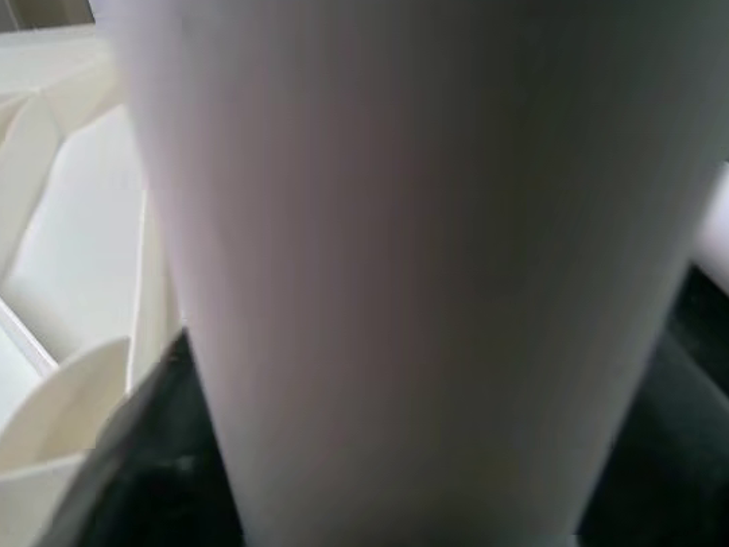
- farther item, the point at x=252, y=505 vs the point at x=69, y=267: point at x=69, y=267
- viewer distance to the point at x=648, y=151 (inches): 1.9
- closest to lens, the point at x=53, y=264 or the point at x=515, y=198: point at x=515, y=198
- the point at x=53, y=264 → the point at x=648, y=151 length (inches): 9.7
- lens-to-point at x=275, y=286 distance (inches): 2.2
